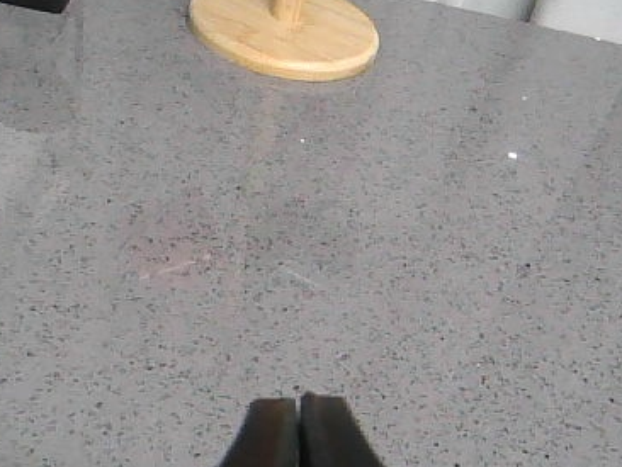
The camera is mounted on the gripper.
Which one's nearer, the spot at <512, 68> or the spot at <272, 216>? Answer: the spot at <272, 216>
Under 13 cm from the camera, the spot at <352, 466>? (yes/no) Answer: yes
The spot at <56, 401> and the spot at <435, 335>: how much farther off is the second one? Answer: Approximately 7.3 cm.
the depth at the spot at <306, 352>? Answer: 35.5 cm from the camera.
Quick one: depth of the spot at <22, 68>? Answer: Somewhere near 47.8 cm.
